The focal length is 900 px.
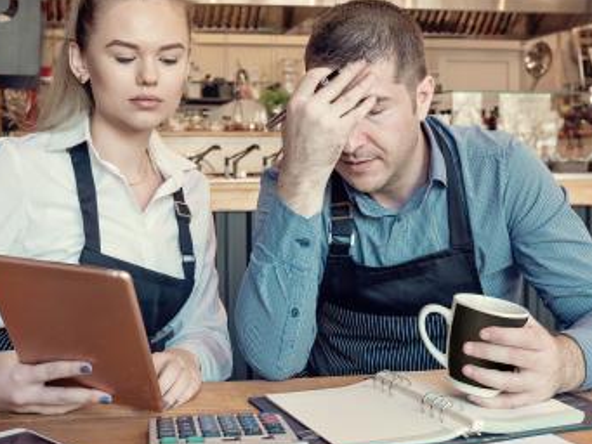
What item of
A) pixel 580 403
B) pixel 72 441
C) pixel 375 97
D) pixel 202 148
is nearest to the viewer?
pixel 72 441

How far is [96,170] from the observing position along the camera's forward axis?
1591mm

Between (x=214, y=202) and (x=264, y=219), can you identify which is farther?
(x=214, y=202)

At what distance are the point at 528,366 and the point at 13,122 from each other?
5.22 meters

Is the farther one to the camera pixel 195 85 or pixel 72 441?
pixel 195 85

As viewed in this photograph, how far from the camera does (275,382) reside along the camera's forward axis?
1.27 m

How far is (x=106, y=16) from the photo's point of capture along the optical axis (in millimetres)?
1573

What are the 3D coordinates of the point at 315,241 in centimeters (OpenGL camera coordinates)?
(3, -3, -140)

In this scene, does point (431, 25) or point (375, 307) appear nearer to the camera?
point (375, 307)

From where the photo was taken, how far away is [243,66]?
9187 millimetres

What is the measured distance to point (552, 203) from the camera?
5.30 feet

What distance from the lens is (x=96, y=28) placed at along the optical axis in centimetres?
158

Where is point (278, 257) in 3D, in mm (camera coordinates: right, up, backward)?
(-27, -55, -1409)

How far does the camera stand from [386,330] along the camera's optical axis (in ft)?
5.25

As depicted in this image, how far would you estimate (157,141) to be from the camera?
1.70m

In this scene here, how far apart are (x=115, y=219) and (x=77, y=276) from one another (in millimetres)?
662

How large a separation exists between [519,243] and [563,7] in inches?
199

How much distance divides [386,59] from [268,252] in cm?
39

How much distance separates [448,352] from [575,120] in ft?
13.0

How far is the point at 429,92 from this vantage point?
161 cm

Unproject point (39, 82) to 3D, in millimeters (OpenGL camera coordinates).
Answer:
(-1405, 763, -4837)

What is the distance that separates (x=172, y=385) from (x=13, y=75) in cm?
280

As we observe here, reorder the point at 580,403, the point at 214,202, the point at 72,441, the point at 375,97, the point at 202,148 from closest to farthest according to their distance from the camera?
the point at 72,441 < the point at 580,403 < the point at 375,97 < the point at 214,202 < the point at 202,148
